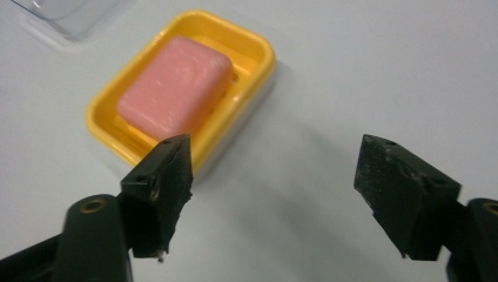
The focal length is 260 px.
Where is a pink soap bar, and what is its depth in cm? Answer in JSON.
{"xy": [167, 102], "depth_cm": 16.9}
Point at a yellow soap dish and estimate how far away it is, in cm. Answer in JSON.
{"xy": [196, 25], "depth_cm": 21.3}
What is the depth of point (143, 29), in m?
0.252
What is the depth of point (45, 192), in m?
0.194
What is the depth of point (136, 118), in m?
0.169
